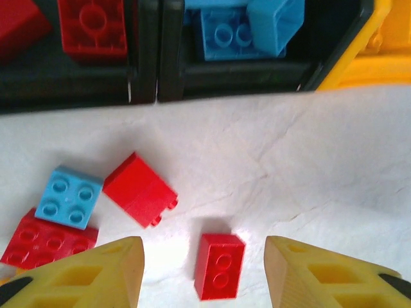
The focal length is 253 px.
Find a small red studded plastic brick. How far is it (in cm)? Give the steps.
Pixel: (218, 265)
Edge pixels: (196, 264), (240, 270)
Size in pixels = sqrt((240 - 196)^2 + (270 - 264)^2) = 44 px
Real size: about 3.7 cm
Depth = focal length * real size / size in pixels = 253 * 3.7 / 44 = 21.3 cm
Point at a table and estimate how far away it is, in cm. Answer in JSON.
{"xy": [308, 167], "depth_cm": 23.8}
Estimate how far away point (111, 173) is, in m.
0.185
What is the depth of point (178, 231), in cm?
20.8
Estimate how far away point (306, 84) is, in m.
0.182
